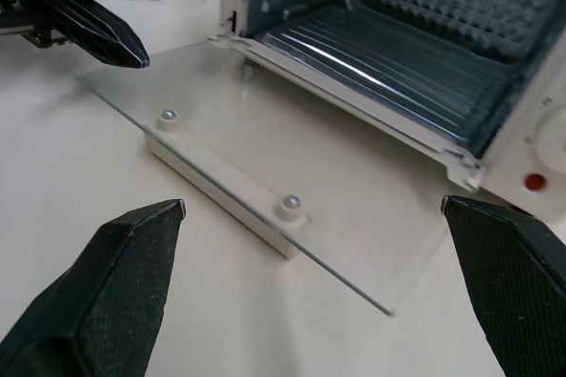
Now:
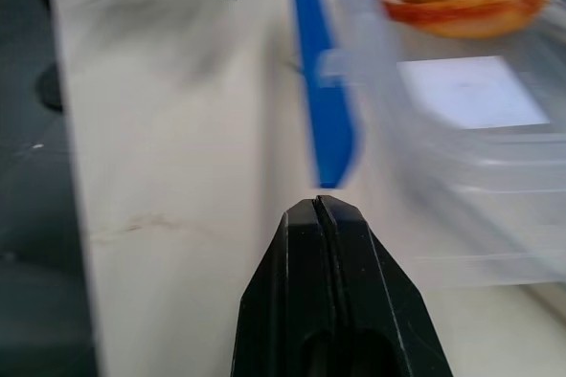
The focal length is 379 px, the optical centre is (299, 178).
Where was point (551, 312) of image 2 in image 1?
[266, 244]
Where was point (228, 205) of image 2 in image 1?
[37, 193]
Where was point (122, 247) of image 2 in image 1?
out of view
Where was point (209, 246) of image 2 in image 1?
[15, 222]
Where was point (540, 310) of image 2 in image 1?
[260, 244]
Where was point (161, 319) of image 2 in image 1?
out of view
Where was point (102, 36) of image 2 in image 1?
out of view
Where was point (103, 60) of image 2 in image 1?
out of view
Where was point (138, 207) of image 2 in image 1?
out of view
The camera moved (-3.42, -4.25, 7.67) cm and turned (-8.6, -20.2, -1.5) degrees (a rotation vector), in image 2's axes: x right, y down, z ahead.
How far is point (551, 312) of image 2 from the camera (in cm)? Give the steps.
Match in image 1: (266, 244)
Lens distortion: small
With the camera's turn undone = (266, 244) rotated by (8.6, 20.2, 1.5) degrees = (401, 188)
Shift in x = 401 - 551 = -150 px
Pixels from centre = 401 - 299 = 102 px
Depth = (focal length * move right - pixels from centre * move ahead) / shift = (379 * (-3.42) - 102 * 7.67) / (-150) = (-1296.18 - 782.34) / (-150) = -2078.52 / (-150) = 13.9 cm
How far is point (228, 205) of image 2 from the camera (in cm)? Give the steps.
Match in image 1: (37, 193)
Lens distortion: small
With the camera's turn undone = (37, 193) rotated by (8.6, 20.2, 1.5) degrees = (201, 133)
Shift in y = 133 - 205 = -72 px
Pixels from centre = 133 - 178 = -45 px
Depth = (focal length * move down - pixels from centre * move ahead) / shift = (379 * (-4.25) - (-45) * 7.67) / (-72) = (-1610.75 - (-345.15)) / (-72) = -1265.6 / (-72) = 17.6 cm
